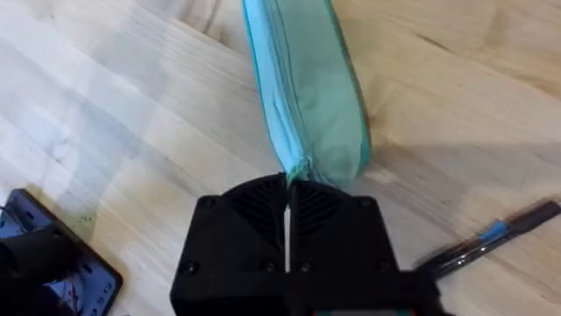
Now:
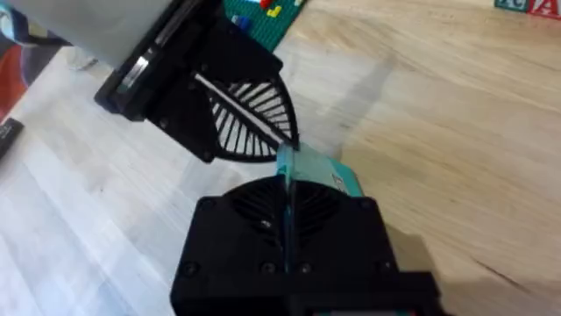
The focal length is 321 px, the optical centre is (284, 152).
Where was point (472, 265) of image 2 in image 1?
[415, 41]
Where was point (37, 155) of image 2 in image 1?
out of view
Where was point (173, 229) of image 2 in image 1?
[142, 48]
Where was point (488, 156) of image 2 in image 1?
out of view
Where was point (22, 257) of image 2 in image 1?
out of view
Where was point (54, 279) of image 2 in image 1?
[32, 110]
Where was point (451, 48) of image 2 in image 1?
out of view
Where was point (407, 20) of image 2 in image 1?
out of view
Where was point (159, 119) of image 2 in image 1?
moved
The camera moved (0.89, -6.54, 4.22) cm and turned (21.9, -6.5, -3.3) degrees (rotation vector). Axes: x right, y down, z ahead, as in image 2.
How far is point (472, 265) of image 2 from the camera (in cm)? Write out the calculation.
Match in image 1: (415, 41)
Lens distortion: small
With the camera's turn undone = (415, 41) rotated by (-21.9, 6.5, 3.3) degrees = (455, 174)
Disparity in y = 174 − 265 = -91 px
Pixels from centre = 174 − 152 = 22 px
Depth = (focal length × move down − pixels from centre × move ahead) ÷ disparity = (321 × (-6.54) − 22 × 4.22) ÷ (-91) = (-2099.34 − 92.84) ÷ (-91) = -2192.18 ÷ (-91) = 24.1 cm
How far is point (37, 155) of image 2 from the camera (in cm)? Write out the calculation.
Match in image 1: out of view, so can't triangulate
Estimated depth ≈ 52.6 cm
